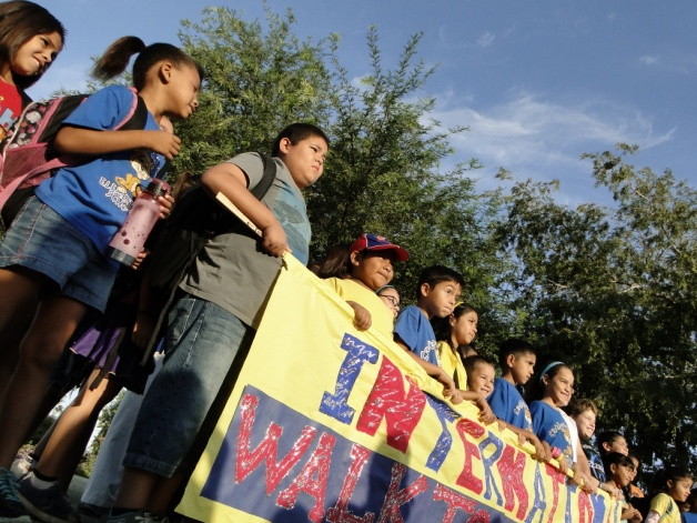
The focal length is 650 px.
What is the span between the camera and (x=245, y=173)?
102 inches

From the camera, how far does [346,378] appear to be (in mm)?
2818

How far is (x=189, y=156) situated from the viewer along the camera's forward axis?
982 centimetres

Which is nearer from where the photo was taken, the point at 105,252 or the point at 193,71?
the point at 105,252

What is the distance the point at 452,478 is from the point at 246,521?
1.43m

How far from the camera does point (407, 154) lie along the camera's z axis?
405 inches

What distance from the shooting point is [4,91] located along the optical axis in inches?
101

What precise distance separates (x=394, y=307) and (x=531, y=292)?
11.0 metres

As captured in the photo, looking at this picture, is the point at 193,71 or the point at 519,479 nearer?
the point at 193,71

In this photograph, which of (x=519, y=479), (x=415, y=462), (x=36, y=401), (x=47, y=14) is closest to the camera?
(x=36, y=401)

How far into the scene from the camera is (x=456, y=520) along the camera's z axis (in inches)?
134

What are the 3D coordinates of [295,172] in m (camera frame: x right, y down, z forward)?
(-0.24, -0.40, 2.94)

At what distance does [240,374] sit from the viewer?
7.78 feet

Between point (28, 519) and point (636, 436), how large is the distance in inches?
511

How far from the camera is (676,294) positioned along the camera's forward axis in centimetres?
1378

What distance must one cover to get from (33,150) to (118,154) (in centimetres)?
30

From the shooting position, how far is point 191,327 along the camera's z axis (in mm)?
2324

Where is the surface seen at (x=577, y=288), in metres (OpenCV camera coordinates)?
(5.42, 0.63, 15.31)

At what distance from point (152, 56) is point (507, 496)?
10.1ft

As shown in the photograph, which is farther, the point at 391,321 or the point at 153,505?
the point at 391,321

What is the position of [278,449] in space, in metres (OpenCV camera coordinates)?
(-0.27, 0.71, 2.46)

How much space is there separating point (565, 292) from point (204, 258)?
537 inches

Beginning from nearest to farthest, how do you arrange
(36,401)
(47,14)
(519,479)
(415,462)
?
1. (36,401)
2. (47,14)
3. (415,462)
4. (519,479)
